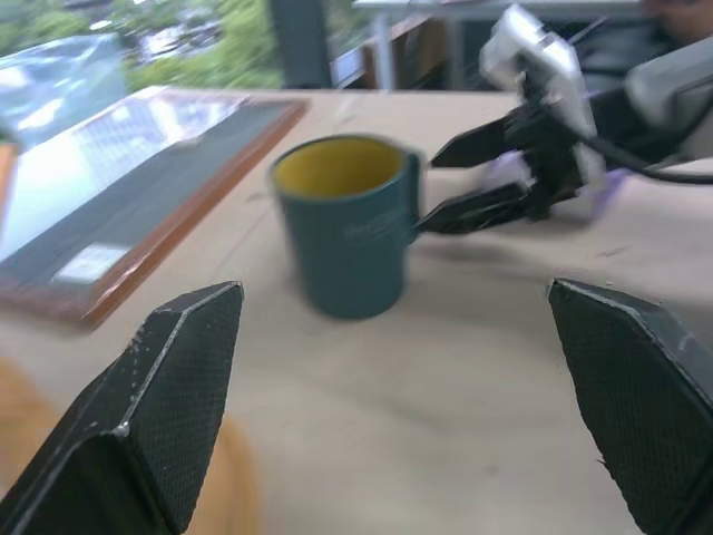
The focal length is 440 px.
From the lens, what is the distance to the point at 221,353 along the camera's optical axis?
0.088 m

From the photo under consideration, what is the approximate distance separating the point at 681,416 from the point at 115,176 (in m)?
0.494

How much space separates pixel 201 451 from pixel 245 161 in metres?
0.412

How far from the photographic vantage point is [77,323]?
0.298m

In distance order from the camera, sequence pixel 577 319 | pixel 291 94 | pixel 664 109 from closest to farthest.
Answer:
pixel 577 319, pixel 664 109, pixel 291 94

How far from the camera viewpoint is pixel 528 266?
0.973 feet

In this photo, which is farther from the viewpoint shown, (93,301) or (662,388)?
(93,301)

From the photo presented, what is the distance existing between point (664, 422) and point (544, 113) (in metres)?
0.219

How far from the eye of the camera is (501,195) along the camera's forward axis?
11.19 inches

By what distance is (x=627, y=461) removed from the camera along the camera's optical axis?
7.2 cm

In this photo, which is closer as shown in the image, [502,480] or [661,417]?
[661,417]

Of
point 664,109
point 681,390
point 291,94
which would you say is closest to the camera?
point 681,390

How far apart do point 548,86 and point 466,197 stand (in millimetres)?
82

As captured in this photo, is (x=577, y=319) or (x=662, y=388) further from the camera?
(x=577, y=319)

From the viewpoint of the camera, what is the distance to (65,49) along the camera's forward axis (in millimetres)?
778

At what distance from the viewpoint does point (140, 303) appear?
0.312 metres

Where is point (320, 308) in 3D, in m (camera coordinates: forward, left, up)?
(0.286, 0.023, -0.025)

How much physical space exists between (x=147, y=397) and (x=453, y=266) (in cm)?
26.2

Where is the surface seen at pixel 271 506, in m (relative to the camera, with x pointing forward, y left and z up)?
(0.193, 0.038, -0.105)

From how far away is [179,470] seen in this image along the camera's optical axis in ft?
0.224

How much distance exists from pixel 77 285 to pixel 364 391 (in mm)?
230

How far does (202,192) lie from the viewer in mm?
408

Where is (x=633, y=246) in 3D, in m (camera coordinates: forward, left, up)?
(0.302, -0.192, 0.016)
